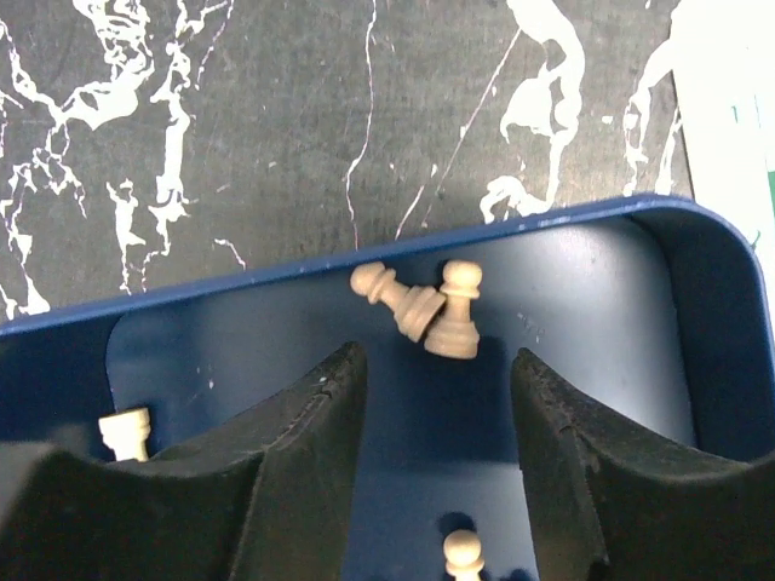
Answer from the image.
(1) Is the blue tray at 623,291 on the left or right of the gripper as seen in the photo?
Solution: Right.
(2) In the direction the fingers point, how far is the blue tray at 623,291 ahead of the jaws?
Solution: 2.1 cm.
